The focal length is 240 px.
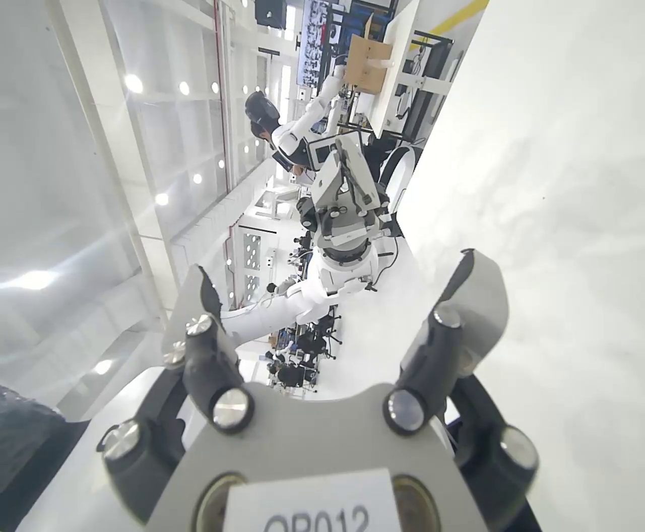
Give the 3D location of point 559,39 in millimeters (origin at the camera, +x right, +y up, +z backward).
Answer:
(240, 221, -232)

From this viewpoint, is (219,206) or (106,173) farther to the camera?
(219,206)

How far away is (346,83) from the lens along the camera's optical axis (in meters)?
1.473

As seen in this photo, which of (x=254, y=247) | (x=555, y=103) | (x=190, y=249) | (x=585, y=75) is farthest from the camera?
(x=254, y=247)

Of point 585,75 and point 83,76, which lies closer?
point 585,75

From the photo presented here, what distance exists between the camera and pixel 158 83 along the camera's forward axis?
12.022 feet

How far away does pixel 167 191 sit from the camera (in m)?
4.214

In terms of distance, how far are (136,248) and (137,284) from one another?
660 millimetres

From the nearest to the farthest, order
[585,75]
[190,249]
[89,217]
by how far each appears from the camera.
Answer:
[585,75] < [89,217] < [190,249]

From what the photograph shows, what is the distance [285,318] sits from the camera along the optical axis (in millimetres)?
612

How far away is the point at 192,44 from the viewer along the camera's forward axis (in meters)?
4.185

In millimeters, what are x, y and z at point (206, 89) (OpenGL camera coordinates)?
(-2524, 3489, -4771)

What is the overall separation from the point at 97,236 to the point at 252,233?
2.946 m

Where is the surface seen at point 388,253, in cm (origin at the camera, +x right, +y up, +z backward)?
(69.0, 1.3, -248.8)

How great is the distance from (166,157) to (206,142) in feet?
4.096

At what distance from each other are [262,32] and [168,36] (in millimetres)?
2069

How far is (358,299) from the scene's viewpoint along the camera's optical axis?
347.6 centimetres

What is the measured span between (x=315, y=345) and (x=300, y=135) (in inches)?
152.03

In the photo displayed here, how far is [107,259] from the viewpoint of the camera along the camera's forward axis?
3420 mm

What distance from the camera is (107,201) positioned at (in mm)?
3281

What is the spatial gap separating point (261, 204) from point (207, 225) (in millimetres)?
1394

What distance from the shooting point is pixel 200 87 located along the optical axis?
4.574 meters

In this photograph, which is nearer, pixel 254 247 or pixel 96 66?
pixel 96 66
